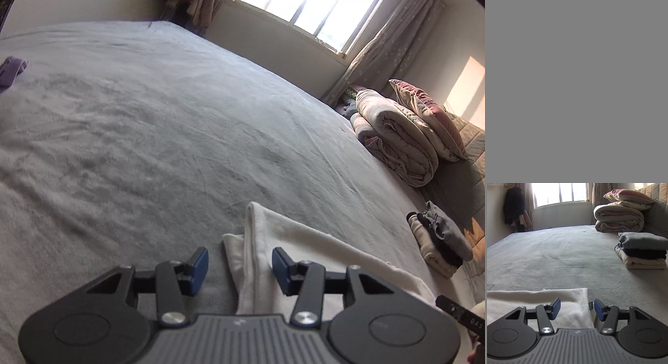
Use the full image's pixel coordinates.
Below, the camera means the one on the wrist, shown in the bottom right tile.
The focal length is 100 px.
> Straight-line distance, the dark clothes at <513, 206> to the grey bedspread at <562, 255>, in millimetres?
Approx. 2327 millimetres
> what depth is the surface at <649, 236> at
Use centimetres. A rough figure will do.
Approx. 29 centimetres
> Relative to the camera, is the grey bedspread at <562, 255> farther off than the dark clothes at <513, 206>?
Nope
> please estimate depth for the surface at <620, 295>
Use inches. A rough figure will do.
Approx. 9 inches
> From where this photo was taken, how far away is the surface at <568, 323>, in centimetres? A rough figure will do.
Approx. 15 centimetres
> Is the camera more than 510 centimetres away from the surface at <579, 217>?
Nope
